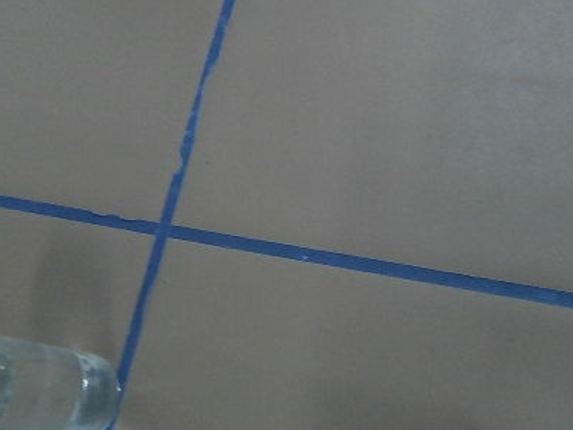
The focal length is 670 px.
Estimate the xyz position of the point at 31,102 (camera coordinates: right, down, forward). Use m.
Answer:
(-0.223, -0.099, 0.609)

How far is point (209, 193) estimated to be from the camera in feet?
1.748

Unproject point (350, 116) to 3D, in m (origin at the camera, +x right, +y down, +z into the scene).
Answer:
(0.050, -0.076, 0.517)

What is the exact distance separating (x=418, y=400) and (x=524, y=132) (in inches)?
8.06

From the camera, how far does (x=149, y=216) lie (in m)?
0.542

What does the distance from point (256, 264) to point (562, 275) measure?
0.716ft

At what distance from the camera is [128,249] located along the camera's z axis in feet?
1.769

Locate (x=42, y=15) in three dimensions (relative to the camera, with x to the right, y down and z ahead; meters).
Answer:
(-0.222, -0.183, 0.634)

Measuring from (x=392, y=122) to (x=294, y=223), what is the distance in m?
0.107

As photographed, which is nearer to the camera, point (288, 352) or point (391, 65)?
point (288, 352)

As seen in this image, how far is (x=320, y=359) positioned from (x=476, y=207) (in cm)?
15.5

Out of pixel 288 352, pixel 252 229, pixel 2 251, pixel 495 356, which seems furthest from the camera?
pixel 2 251

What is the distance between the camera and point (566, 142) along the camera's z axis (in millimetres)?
462

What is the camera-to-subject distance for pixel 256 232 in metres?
0.512

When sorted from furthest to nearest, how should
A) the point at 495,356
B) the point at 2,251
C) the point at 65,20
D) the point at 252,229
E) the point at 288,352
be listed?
the point at 65,20 > the point at 2,251 > the point at 252,229 > the point at 288,352 > the point at 495,356

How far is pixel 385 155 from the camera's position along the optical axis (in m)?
0.499

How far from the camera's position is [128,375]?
0.509 meters

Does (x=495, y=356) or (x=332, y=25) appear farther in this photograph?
(x=332, y=25)

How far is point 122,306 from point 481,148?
0.973 feet

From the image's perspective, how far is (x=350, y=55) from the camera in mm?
531

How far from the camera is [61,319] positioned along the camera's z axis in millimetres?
539

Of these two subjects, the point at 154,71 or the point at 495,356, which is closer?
the point at 495,356

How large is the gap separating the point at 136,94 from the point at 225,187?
122mm
